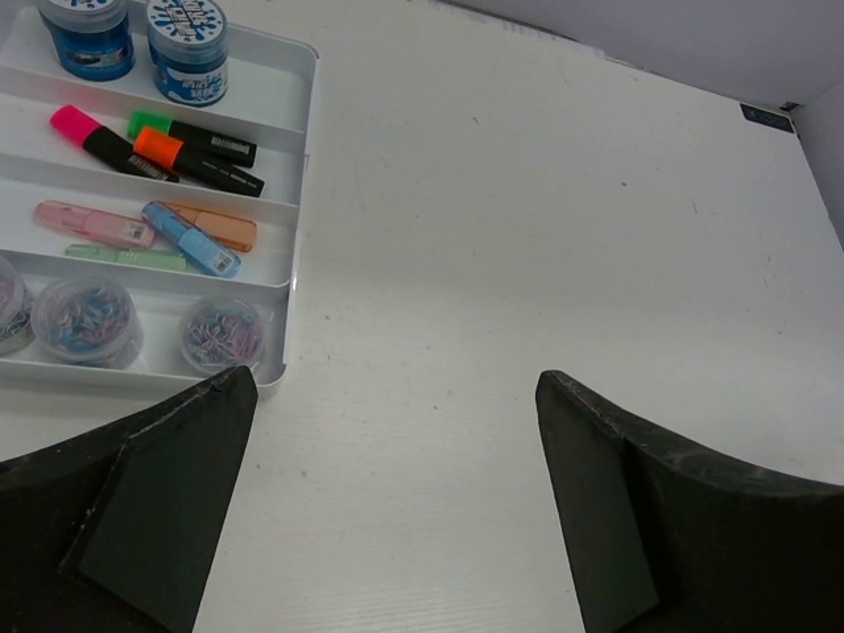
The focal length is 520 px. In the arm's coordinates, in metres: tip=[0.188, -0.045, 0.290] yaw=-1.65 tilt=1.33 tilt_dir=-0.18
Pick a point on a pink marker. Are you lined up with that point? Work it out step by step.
Pink marker: pixel (86, 132)
Where the gripper would land if it went straight down: (277, 489)
Offset right in the image ≈ -0.186 m
Offset up in the image ≈ 0.267 m
Image right, in the arm's axes = (cos(yaw), sin(yaw)) = (cos(-1.65), sin(-1.65)) = (-0.079, -0.997)
Image up, in the arm's axes = (-sin(yaw), cos(yaw)) = (0.997, -0.079)
Move = offset right × image right + offset up × image up = -0.186 × (-0.079, -0.997) + 0.267 × (0.997, -0.079) = (0.281, 0.164) m
Goal = tip + move = (0.188, -0.045) + (0.281, 0.164) = (0.469, 0.119) m
Distance to move = √(0.281² + 0.164²) = 0.325 m
Lined up (within 0.02 m)? 0.325 ≥ 0.02, so no
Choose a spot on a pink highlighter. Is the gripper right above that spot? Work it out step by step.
Pink highlighter: pixel (110, 230)
Where the gripper would land if it went straight down: (277, 489)
Offset right in the image ≈ -0.152 m
Offset up in the image ≈ 0.187 m
Image right, in the arm's axes = (cos(yaw), sin(yaw)) = (cos(-1.65), sin(-1.65)) = (-0.079, -0.997)
Image up, in the arm's axes = (-sin(yaw), cos(yaw)) = (0.997, -0.079)
Move = offset right × image right + offset up × image up = -0.152 × (-0.079, -0.997) + 0.187 × (0.997, -0.079) = (0.198, 0.137) m
Goal = tip + move = (0.188, -0.045) + (0.198, 0.137) = (0.386, 0.092) m
Distance to move = √(0.198² + 0.137²) = 0.241 m
Lined up (within 0.02 m)? 0.241 ≥ 0.02, so no
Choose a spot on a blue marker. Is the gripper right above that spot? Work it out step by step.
Blue marker: pixel (212, 257)
Where the gripper would land if it went straight down: (277, 489)
Offset right in the image ≈ -0.072 m
Offset up in the image ≈ 0.171 m
Image right, in the arm's axes = (cos(yaw), sin(yaw)) = (cos(-1.65), sin(-1.65)) = (-0.079, -0.997)
Image up, in the arm's axes = (-sin(yaw), cos(yaw)) = (0.997, -0.079)
Move = offset right × image right + offset up × image up = -0.072 × (-0.079, -0.997) + 0.171 × (0.997, -0.079) = (0.176, 0.058) m
Goal = tip + move = (0.188, -0.045) + (0.176, 0.058) = (0.364, 0.013) m
Distance to move = √(0.176² + 0.058²) = 0.185 m
Lined up (within 0.02 m)? 0.185 ≥ 0.02, so no
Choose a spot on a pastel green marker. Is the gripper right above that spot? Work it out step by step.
Pastel green marker: pixel (160, 260)
Where the gripper would land if it went straight down: (277, 489)
Offset right in the image ≈ -0.111 m
Offset up in the image ≈ 0.166 m
Image right, in the arm's axes = (cos(yaw), sin(yaw)) = (cos(-1.65), sin(-1.65)) = (-0.079, -0.997)
Image up, in the arm's axes = (-sin(yaw), cos(yaw)) = (0.997, -0.079)
Move = offset right × image right + offset up × image up = -0.111 × (-0.079, -0.997) + 0.166 × (0.997, -0.079) = (0.174, 0.098) m
Goal = tip + move = (0.188, -0.045) + (0.174, 0.098) = (0.362, 0.053) m
Distance to move = √(0.174² + 0.098²) = 0.200 m
Lined up (within 0.02 m)? 0.200 ≥ 0.02, so no
